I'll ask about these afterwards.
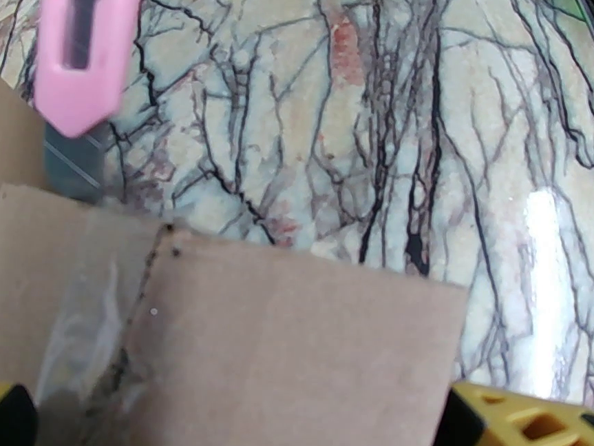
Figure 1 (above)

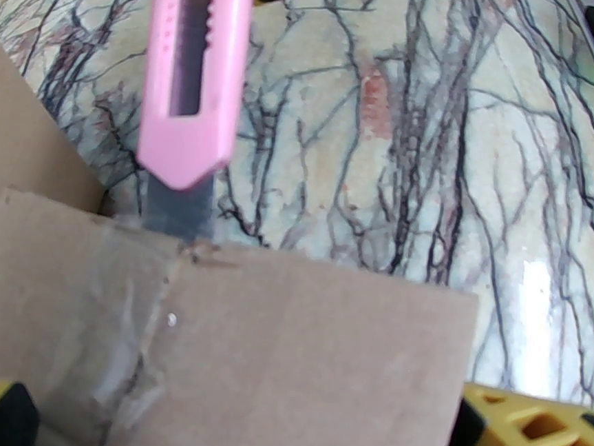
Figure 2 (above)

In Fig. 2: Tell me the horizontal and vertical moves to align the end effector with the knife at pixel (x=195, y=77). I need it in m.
left 0.002, then up 0.056

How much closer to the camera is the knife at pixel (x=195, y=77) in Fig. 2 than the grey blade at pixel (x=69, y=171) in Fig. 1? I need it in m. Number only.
0.194

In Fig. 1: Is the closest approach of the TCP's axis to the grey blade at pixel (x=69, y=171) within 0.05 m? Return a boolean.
false

